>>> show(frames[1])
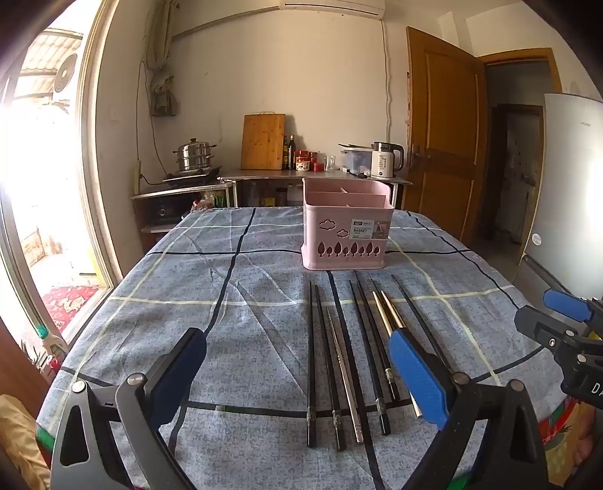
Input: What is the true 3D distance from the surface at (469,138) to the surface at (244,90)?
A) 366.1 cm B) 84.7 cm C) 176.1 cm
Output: C
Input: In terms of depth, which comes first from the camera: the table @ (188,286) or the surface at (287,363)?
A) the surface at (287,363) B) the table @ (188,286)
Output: A
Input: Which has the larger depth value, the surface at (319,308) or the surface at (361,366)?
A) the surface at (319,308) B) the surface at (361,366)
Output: A
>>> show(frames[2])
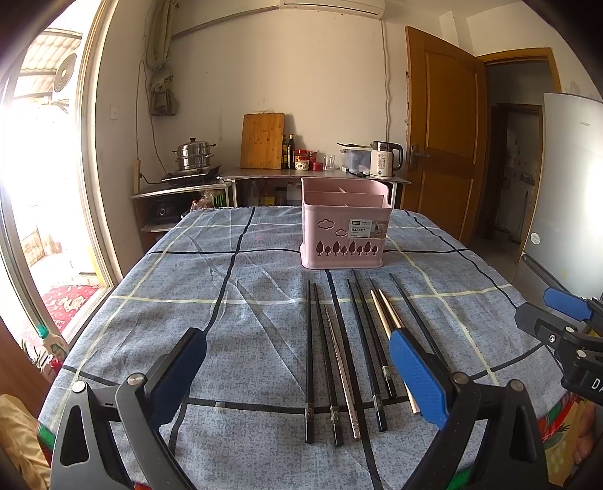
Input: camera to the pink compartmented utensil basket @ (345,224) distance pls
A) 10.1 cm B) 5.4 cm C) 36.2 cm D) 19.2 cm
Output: C
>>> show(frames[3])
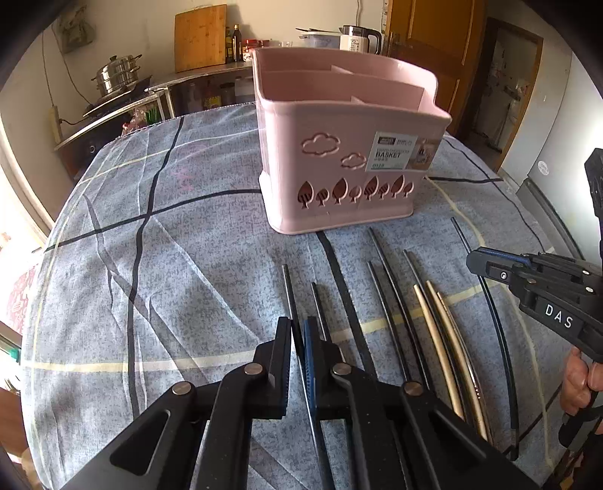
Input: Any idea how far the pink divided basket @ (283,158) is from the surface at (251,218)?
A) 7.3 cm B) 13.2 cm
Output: A
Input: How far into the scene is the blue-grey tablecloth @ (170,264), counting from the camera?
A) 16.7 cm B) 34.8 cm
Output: A
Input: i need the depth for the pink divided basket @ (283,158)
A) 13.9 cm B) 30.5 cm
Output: A
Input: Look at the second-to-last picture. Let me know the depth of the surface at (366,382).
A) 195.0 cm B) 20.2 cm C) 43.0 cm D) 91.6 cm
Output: B
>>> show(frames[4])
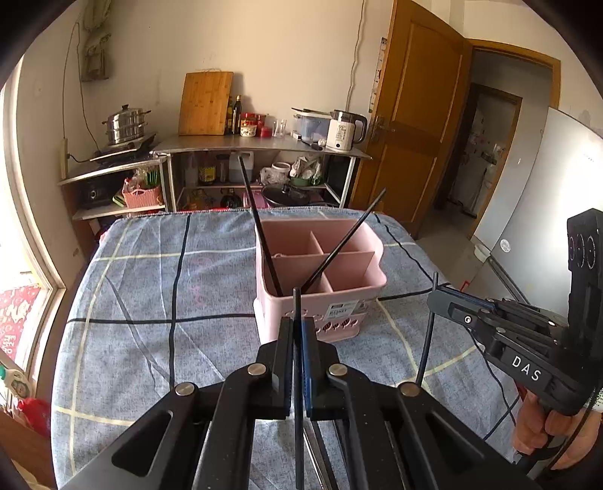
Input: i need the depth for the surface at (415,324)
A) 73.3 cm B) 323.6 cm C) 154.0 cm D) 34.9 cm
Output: D
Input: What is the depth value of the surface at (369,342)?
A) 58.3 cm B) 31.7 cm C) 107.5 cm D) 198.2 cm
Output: B
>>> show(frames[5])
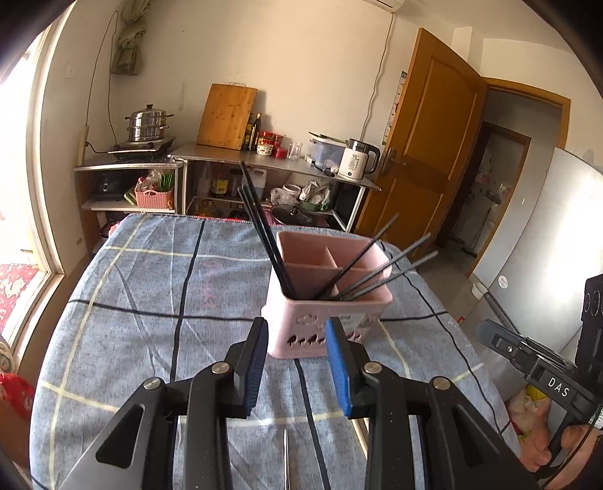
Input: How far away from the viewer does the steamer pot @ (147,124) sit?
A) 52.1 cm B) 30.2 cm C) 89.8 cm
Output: C
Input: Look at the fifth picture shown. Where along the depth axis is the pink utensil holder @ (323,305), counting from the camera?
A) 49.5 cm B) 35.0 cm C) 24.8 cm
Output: C
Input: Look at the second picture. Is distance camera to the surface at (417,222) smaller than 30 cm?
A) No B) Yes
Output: A
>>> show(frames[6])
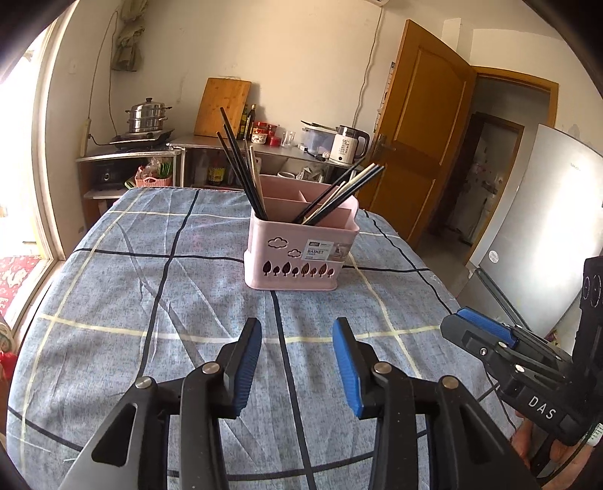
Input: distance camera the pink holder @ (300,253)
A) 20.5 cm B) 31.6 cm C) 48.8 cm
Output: B
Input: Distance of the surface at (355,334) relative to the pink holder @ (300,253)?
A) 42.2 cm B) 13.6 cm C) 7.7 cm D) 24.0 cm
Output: B
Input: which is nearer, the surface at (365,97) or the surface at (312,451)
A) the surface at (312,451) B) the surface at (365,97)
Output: A
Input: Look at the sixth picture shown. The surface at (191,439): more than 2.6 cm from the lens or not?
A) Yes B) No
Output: A
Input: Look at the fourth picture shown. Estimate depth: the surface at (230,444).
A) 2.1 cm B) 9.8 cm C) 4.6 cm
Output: C
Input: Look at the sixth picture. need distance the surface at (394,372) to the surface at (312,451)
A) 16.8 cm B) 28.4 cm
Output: A
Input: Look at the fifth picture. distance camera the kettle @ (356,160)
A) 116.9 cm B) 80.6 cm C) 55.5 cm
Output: A
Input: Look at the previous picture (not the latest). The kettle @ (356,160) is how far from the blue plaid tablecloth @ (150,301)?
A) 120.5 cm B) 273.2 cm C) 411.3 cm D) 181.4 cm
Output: A
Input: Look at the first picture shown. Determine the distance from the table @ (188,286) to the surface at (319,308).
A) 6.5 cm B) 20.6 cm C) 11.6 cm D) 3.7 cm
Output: B
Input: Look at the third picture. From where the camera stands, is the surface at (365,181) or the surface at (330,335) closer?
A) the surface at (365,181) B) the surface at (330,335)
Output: B
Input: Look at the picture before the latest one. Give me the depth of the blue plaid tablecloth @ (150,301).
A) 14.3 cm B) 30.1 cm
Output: B
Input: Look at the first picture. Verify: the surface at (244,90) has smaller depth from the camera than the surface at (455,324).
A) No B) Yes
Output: A
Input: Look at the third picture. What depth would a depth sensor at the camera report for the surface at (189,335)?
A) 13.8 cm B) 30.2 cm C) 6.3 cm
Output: A
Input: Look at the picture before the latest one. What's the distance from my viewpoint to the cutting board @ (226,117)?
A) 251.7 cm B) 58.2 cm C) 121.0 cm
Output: C
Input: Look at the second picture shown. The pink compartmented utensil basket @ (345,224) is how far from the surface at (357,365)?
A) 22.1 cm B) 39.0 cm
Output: A
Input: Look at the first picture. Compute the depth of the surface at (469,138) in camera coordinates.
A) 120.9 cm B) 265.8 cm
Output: A
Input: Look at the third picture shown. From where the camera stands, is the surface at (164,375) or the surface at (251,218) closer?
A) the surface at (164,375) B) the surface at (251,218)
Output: A
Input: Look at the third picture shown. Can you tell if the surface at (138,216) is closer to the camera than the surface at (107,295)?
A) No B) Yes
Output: A
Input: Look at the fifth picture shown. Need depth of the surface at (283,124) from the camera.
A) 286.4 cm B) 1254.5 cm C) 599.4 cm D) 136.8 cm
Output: D
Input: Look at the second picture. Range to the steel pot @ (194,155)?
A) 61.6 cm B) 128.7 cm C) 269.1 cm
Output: B
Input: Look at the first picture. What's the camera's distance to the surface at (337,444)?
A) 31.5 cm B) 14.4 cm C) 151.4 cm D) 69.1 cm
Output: B
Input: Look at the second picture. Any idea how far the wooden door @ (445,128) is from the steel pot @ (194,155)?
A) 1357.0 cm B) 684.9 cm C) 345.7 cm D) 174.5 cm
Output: D
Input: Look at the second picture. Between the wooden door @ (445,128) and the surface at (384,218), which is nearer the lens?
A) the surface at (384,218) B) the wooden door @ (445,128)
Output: A
